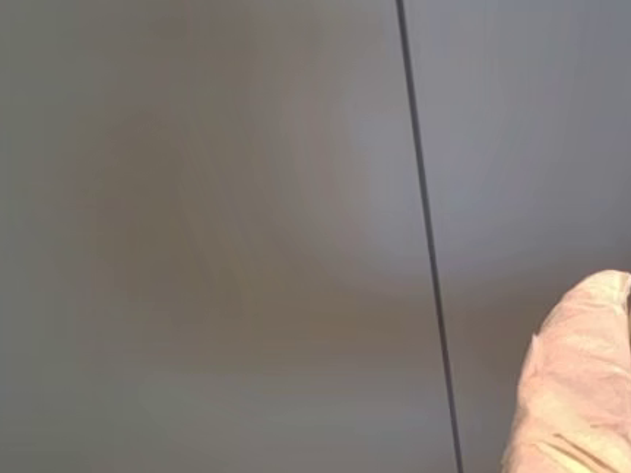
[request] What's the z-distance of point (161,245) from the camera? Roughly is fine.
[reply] The depth is 78 centimetres.
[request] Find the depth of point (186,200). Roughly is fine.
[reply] I'd say 75 centimetres.
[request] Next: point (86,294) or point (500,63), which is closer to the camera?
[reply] That would be point (500,63).
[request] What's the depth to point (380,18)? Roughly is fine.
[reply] Depth: 64 centimetres.
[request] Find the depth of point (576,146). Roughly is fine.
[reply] I'd say 68 centimetres.
